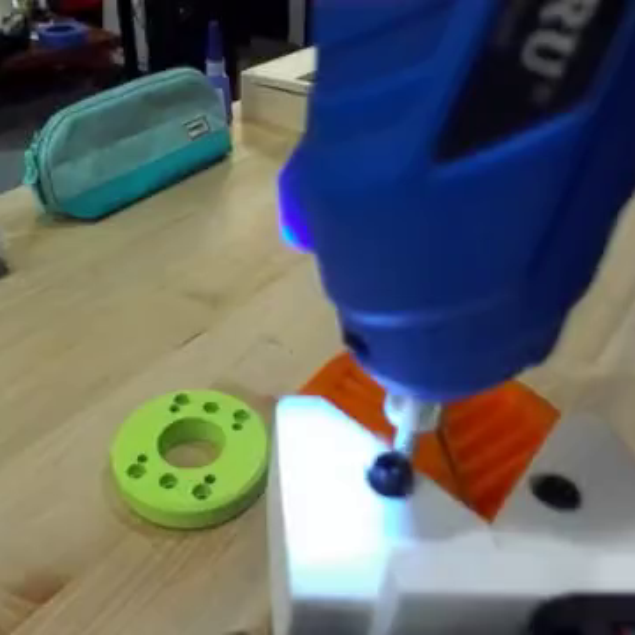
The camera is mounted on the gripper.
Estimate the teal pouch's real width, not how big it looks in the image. 10.0 cm
